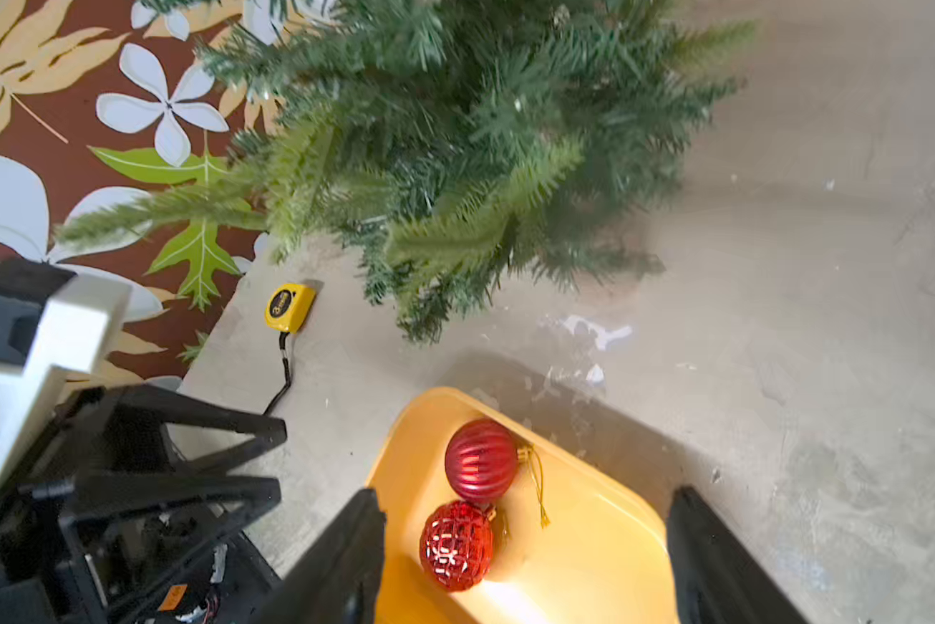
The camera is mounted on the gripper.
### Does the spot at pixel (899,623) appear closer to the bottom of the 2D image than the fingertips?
Yes.

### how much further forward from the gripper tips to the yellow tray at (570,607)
Projected onto the approach axis, the distance from the fingertips to the yellow tray at (570,607) comes to 133 mm.

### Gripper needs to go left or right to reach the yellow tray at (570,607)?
To reach the yellow tray at (570,607), the hand has to go right.

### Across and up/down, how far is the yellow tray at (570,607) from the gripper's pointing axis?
To center the yellow tray at (570,607) on the tool axis, the gripper moves 32 mm right and 278 mm down.

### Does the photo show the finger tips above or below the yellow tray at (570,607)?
The finger tips appear above the yellow tray at (570,607) in the photo.

